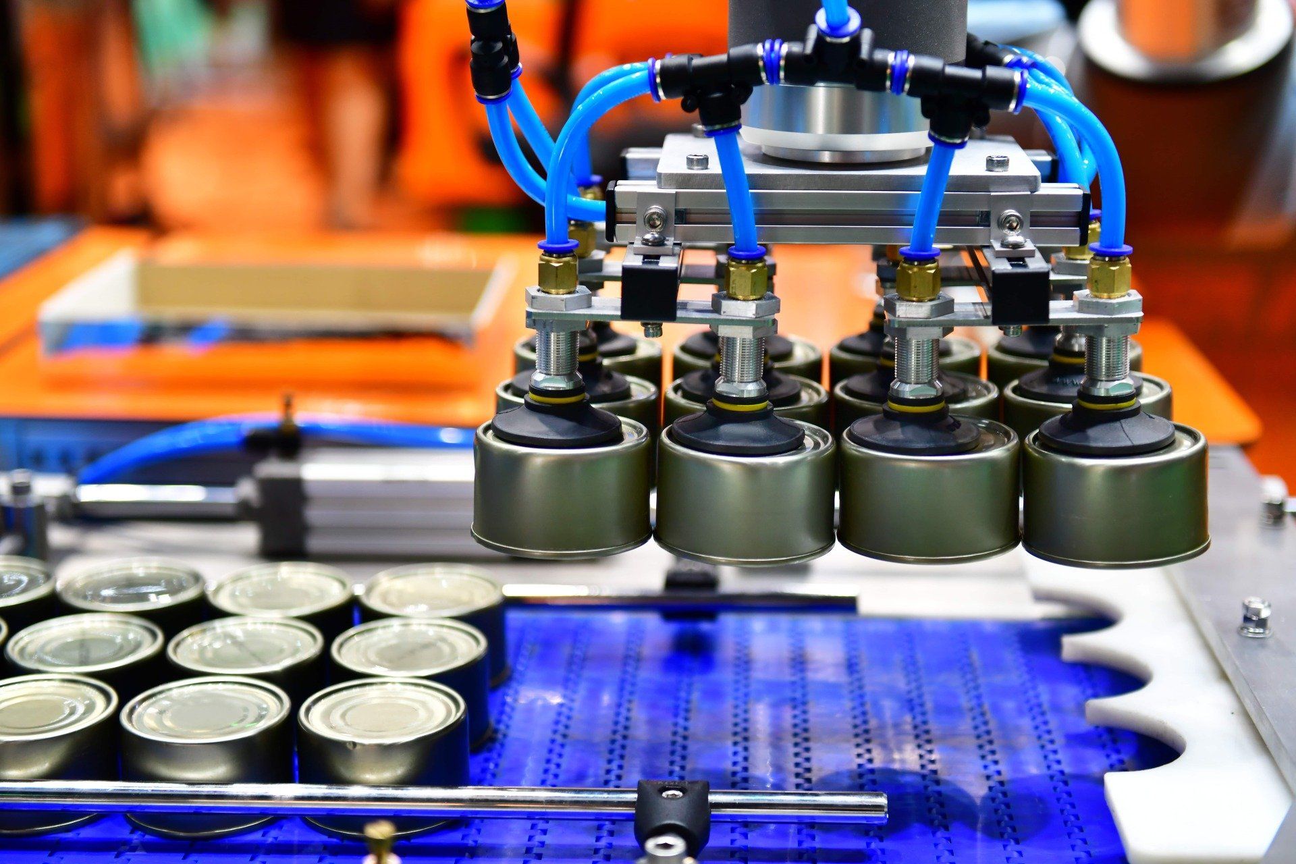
The black rubber suction cup @ x=1105, y=432 is at a depth of 1096 millimeters.
The width of the tin can with silver lid @ x=383, y=741 is 85 millimeters.
Width-wise, the stacked can @ x=206, y=745 comes in at 81 millimeters.
